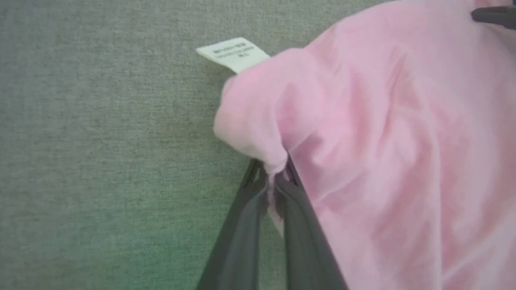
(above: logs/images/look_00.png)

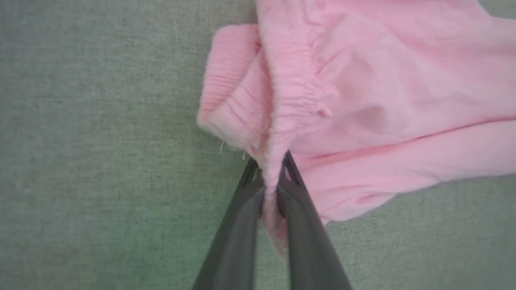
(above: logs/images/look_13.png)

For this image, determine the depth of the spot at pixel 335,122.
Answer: Its depth is about 4.6 inches.
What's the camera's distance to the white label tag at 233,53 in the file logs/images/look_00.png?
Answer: Depth: 4.3 inches.
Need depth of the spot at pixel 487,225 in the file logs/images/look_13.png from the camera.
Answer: Depth: 6.5 inches.
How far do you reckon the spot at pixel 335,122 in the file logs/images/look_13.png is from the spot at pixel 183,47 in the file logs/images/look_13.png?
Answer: Just about 3.5 inches.
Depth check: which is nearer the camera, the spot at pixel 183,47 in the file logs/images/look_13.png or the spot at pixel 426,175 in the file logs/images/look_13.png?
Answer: That would be the spot at pixel 183,47 in the file logs/images/look_13.png.
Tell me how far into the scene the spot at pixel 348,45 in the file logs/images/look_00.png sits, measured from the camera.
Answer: The spot at pixel 348,45 in the file logs/images/look_00.png sits about 4.8 inches away.
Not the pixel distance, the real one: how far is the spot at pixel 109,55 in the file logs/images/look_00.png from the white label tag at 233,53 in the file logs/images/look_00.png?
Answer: I get 2.3 inches.
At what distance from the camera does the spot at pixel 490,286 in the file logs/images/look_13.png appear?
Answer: Maybe 6.6 inches.
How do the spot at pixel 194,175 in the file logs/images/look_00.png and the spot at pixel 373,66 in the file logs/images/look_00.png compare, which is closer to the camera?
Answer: The spot at pixel 194,175 in the file logs/images/look_00.png is in front.
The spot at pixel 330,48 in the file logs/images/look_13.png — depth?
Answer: The camera is 4.7 inches from the spot at pixel 330,48 in the file logs/images/look_13.png.
